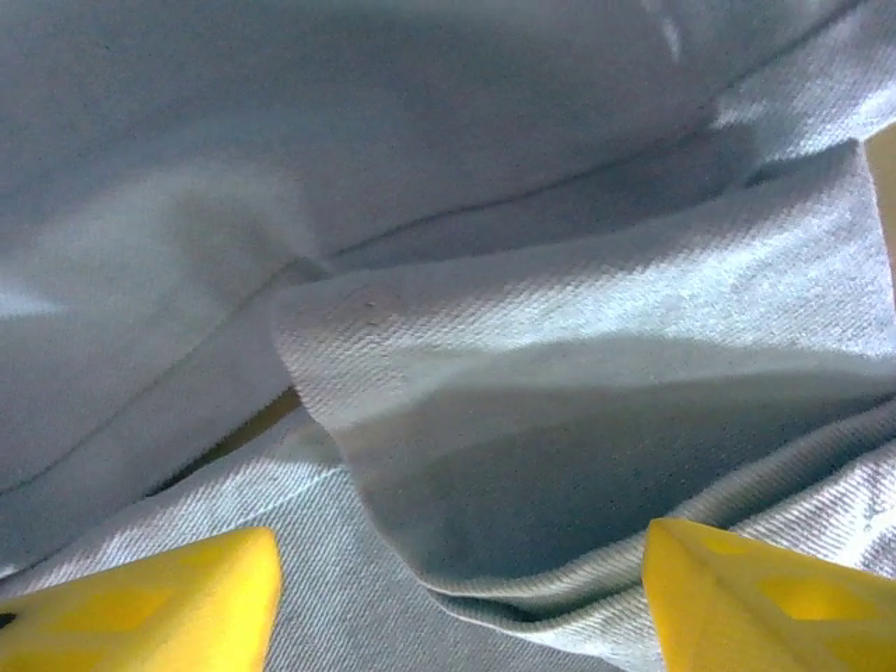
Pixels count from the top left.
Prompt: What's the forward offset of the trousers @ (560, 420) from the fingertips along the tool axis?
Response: Approximately 4.3cm.

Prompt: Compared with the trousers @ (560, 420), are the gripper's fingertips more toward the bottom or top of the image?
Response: The gripper's fingertips are closer to the bottom edge than the trousers @ (560, 420).

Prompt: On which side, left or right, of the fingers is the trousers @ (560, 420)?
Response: Easy: right.

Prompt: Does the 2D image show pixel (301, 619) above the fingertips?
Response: No.

